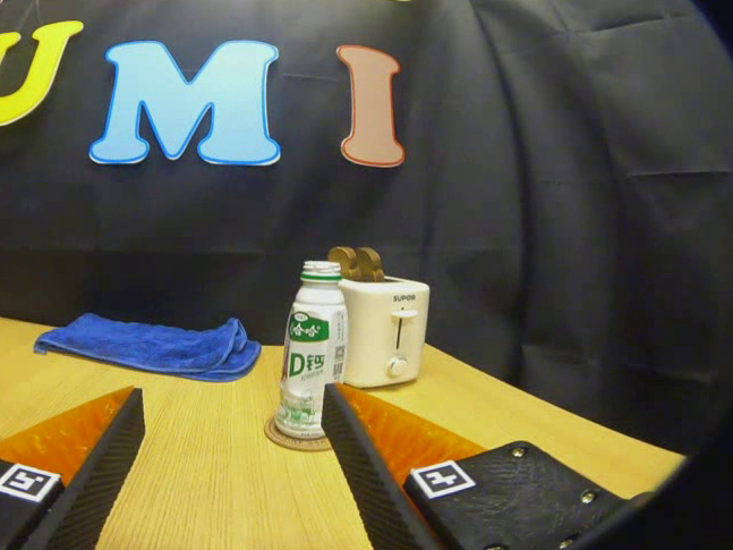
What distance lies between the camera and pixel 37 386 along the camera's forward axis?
10.96 inches

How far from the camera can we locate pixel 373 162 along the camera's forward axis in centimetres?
69.4

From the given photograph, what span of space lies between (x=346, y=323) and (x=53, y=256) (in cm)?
57.2

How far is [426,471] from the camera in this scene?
85mm

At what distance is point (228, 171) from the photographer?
0.574 metres

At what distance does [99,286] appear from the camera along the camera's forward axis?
1.744ft

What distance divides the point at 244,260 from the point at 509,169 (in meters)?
0.628

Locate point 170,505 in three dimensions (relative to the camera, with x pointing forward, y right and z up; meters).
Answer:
(0.191, -0.119, -0.204)

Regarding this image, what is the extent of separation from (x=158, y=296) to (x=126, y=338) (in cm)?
13.0

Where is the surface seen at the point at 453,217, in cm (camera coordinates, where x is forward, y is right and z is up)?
(76.4, 19.5, 13.2)

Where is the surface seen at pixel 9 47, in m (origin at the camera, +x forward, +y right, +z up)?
(0.339, -0.741, 0.596)

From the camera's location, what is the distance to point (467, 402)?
45.9cm

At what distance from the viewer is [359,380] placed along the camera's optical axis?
478mm

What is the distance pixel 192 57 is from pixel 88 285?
56.0 cm

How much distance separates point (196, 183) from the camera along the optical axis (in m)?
0.555

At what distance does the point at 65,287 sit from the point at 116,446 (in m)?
0.640

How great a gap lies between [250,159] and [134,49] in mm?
373

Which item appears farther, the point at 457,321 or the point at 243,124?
the point at 457,321

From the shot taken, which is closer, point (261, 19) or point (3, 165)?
point (3, 165)

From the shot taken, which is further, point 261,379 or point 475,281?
point 475,281

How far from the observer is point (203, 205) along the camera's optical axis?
56.6 cm
